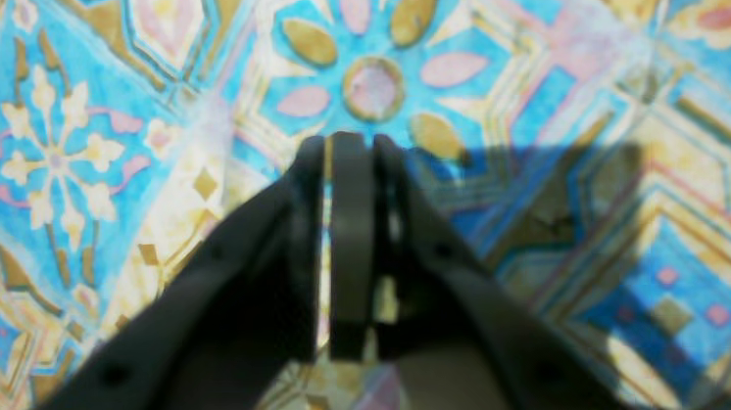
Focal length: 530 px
| greater camera distance (the surface at [587, 176], the surface at [76, 96]) | surface at [76, 96] |
| the surface at [272, 33] z distance from camera (mm) | 148 |
| the surface at [601, 307] z distance from camera (mm) | 131 |
